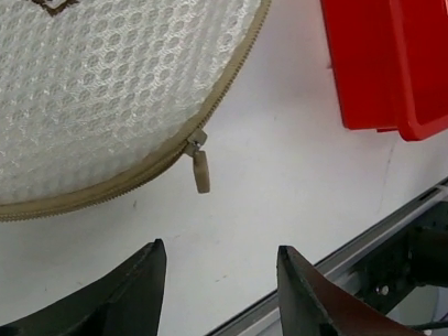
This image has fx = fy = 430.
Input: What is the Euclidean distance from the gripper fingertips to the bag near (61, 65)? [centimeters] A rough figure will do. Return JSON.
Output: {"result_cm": 8}
